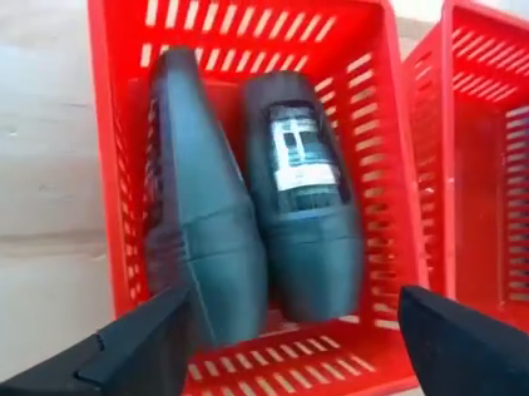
Q: Along the approach direction, how far is the red basket @ 507,80 past the fingertips (centimetres)? A rough figure will do. Just the number.
A: 17
Q: For the next grasp on the red basket @ 507,80, shift left or shift right?
A: right
